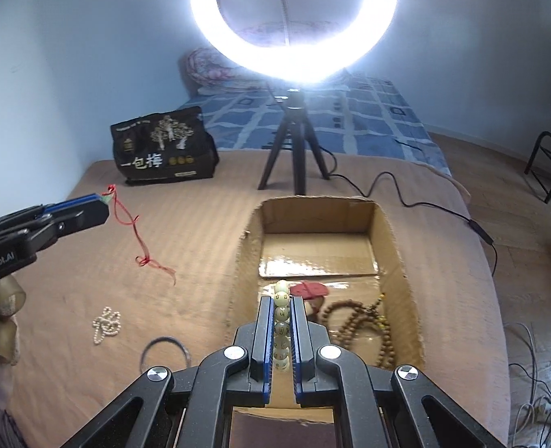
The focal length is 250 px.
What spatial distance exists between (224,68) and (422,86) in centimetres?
117.3

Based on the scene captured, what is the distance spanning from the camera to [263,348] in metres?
0.076

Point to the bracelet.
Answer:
[281, 315]

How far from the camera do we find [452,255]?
1.044 feet

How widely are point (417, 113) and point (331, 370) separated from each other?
1.738 meters

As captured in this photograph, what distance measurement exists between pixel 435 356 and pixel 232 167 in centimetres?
49.6

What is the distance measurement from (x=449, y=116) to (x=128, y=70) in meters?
1.784

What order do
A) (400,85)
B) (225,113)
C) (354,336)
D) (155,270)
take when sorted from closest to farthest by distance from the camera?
1. (354,336)
2. (155,270)
3. (225,113)
4. (400,85)

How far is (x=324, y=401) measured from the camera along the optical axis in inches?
2.32

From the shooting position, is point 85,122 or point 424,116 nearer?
point 85,122

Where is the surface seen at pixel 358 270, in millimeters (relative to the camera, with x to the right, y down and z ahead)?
(107, 60, 307)

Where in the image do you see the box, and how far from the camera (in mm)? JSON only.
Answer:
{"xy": [392, 254], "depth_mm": 267}

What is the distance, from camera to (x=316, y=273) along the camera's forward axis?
1.024 ft

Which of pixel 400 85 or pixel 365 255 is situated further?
pixel 400 85

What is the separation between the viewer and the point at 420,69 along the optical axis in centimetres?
111.6

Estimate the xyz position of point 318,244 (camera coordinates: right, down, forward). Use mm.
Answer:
(60, 29, 347)

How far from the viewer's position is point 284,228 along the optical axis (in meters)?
0.364

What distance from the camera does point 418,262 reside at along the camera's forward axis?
1.034 feet

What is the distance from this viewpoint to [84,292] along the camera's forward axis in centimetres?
32.1
